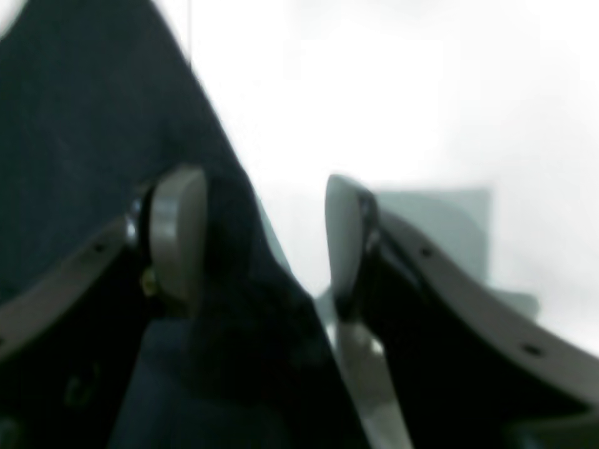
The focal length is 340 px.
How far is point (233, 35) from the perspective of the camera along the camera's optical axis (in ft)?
0.491

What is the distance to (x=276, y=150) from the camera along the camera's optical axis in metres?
0.151

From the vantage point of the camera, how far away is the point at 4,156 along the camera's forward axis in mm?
141

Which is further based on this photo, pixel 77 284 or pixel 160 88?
pixel 160 88

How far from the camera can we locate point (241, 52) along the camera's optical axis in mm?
150

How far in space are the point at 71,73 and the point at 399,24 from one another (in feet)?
0.452

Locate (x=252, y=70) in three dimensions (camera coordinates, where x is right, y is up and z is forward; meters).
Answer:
(-0.021, 0.068, 0.150)

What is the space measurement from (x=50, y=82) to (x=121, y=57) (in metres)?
0.033

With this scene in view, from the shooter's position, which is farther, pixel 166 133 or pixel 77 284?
pixel 166 133

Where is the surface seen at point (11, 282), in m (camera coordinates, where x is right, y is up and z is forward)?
(-0.137, -0.028, 0.148)

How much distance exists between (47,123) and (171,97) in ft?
0.186

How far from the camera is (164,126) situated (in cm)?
13.8

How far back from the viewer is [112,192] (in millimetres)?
141

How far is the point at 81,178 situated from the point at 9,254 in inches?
2.15

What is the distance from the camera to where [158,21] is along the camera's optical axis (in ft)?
0.491

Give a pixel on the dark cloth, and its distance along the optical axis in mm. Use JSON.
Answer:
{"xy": [49, 163], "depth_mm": 140}

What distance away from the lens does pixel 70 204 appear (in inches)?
5.65

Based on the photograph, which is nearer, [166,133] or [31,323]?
[31,323]
